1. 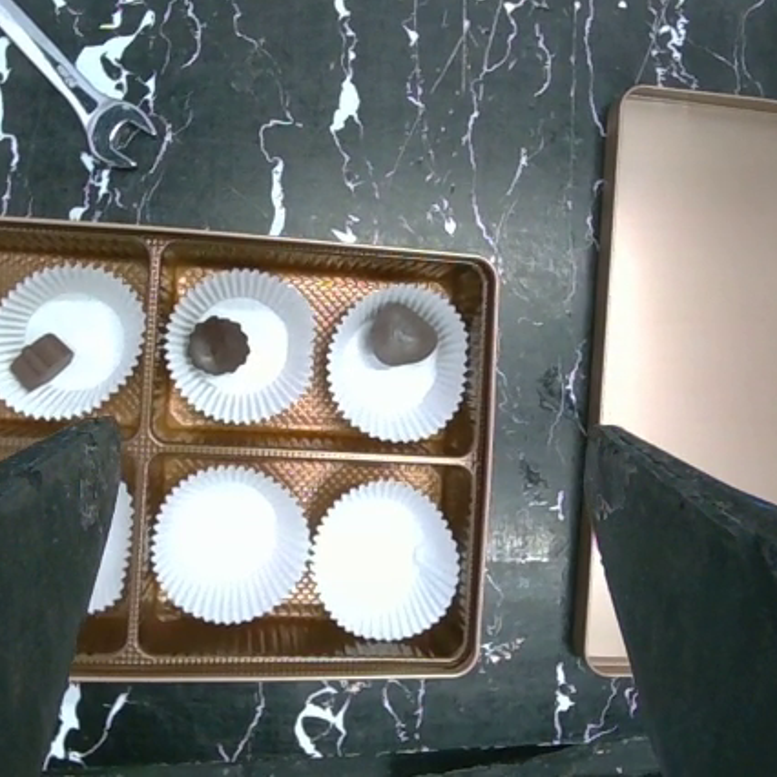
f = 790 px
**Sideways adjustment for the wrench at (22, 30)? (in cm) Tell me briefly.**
It comes to 16.8 cm to the left.

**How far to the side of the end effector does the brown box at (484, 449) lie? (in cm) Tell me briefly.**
Close to 6.0 cm to the right.

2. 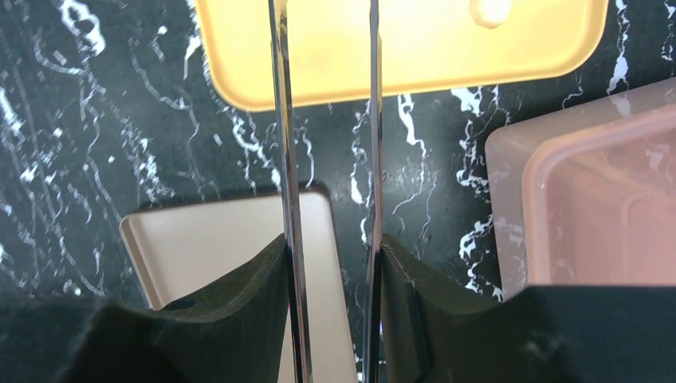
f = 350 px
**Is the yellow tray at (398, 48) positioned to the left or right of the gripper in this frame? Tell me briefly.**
Right, that's it.

